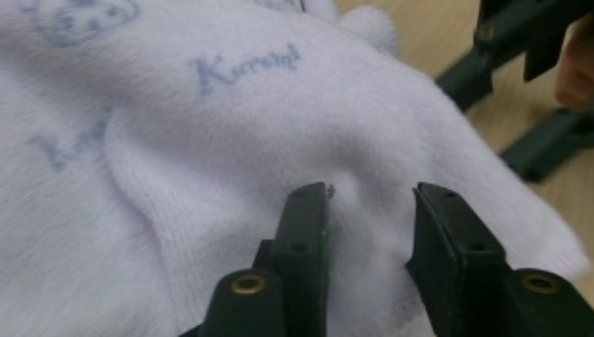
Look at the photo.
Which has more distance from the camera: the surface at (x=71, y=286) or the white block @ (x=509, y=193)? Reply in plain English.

This image doesn't seem to have a white block in it.

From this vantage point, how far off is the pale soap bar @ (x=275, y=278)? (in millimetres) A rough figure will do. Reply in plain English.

I don't see any pale soap bar in this image.

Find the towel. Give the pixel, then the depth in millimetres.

(x=117, y=134), 132 millimeters

